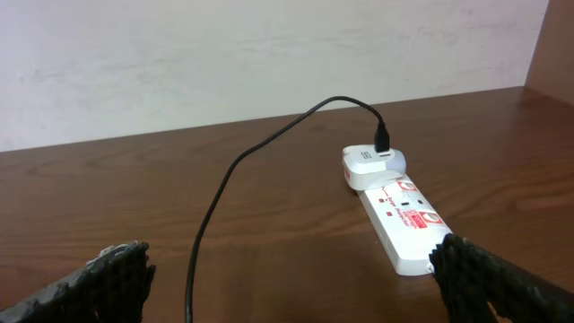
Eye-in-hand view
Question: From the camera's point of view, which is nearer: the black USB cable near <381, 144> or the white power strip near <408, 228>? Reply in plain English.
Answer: The nearer one is the white power strip.

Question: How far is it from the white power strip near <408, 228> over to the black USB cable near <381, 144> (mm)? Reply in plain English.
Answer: About 105 mm apart.

